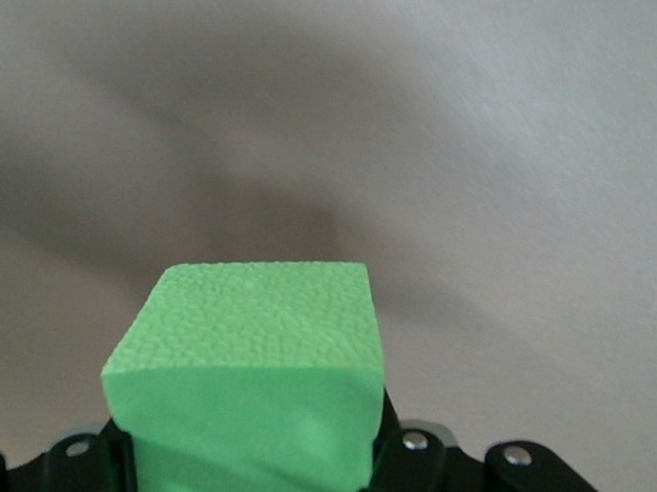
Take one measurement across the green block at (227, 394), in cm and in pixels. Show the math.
Physical size ≈ 5.8 cm
Opposite edges: (106, 394), (382, 394)
Size in pixels = 382 - 106 = 276 px
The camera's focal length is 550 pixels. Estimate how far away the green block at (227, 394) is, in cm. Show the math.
Depth = focal length * physical size / size in pixels = 550 * 5.8 / 276 = 11.6 cm
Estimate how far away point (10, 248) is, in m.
0.234
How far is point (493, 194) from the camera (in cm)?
20.6
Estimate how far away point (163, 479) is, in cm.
11.9
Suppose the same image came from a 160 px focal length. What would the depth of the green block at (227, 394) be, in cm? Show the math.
Depth = focal length * physical size / size in pixels = 160 * 5.8 / 276 = 3.4 cm
